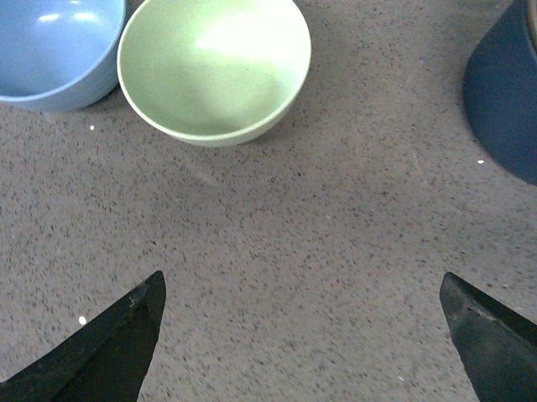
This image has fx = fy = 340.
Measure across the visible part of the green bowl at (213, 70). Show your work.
Physical size ≈ 12.9 cm
Edges: (118, 73), (306, 73)
Size in pixels = 306 - 118 = 188 px
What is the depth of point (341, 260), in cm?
24.9
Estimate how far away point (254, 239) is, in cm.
25.5
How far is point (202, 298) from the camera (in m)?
0.25
